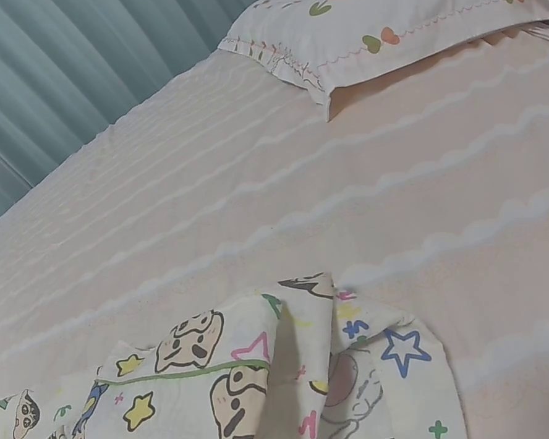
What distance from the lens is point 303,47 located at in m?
0.410

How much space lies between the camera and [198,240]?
30.3 centimetres

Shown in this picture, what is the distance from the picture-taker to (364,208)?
0.252m

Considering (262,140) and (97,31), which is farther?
(97,31)

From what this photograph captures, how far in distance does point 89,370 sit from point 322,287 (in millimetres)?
212

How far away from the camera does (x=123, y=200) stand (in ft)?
1.560

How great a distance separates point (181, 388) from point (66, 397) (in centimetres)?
16.1

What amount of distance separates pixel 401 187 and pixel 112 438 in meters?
0.259

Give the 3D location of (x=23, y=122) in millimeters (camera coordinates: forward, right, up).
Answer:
(1282, -1166, 570)

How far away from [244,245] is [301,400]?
160 millimetres

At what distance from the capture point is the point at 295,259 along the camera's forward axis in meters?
0.237

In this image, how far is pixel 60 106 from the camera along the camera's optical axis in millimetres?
1322

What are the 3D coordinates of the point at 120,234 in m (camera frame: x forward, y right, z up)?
(0.391, -0.198, -0.012)

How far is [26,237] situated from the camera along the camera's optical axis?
65.7cm

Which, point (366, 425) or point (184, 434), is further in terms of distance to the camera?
point (366, 425)

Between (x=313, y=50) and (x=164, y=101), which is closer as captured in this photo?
(x=313, y=50)

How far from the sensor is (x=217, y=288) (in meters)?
0.244

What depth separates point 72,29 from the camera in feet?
3.870

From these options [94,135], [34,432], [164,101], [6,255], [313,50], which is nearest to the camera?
[34,432]

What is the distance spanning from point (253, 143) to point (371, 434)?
13.61 inches

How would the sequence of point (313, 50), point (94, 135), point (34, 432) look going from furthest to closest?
point (94, 135), point (313, 50), point (34, 432)

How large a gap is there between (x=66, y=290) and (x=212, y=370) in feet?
1.042

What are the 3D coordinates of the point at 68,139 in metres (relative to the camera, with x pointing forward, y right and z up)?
(1.415, -0.981, 0.462)
